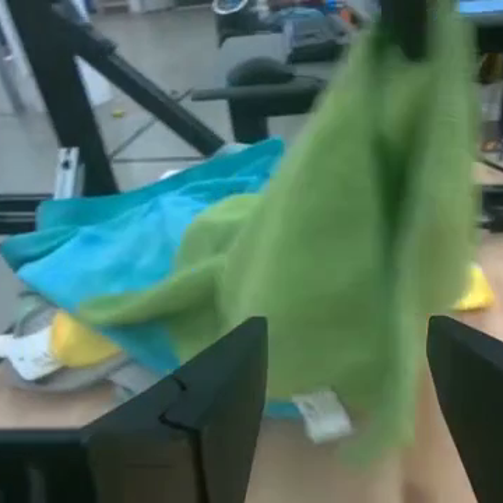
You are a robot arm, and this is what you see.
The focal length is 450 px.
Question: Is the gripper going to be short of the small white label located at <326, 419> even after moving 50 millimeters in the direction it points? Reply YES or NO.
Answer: YES.

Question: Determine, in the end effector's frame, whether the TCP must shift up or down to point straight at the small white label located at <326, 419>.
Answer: Down.

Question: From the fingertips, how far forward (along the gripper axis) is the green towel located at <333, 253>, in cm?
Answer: Around 7.3 centimeters.

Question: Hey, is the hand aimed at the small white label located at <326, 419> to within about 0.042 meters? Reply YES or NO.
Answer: NO.

